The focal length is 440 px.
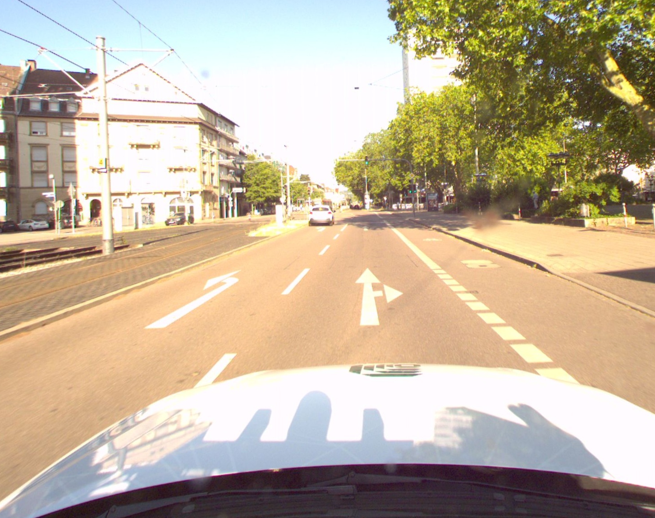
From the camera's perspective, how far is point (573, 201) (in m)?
18.1

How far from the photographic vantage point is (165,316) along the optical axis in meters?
6.78

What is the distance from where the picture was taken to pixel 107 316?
7.09 m

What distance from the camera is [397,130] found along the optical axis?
54543 millimetres

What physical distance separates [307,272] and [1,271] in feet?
35.2

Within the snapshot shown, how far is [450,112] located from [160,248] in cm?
3995

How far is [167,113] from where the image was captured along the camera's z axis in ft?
224

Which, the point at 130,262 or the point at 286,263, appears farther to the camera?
the point at 130,262

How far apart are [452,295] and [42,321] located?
5943 mm

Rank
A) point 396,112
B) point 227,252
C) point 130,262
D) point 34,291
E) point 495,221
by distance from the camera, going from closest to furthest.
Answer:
point 34,291 < point 130,262 < point 227,252 < point 495,221 < point 396,112

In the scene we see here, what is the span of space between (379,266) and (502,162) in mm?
56957

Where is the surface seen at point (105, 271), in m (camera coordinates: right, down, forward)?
(-5.49, 0.22, 11.96)

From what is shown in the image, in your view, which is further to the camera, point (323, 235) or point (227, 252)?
point (323, 235)

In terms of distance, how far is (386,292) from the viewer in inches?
310

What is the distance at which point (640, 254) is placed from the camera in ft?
32.5

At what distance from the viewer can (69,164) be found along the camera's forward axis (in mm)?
65384

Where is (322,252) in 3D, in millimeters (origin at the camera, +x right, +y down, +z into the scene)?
(-50, -267, 15115)

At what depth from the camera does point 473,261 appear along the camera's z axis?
11682 mm

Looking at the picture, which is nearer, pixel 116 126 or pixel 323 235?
pixel 323 235

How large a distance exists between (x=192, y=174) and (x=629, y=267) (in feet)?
227

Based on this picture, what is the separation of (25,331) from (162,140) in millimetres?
68872

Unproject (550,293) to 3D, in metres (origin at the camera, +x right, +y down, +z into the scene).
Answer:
(3.85, 0.60, 7.22)

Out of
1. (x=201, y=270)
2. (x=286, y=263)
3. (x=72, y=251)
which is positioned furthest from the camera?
(x=72, y=251)
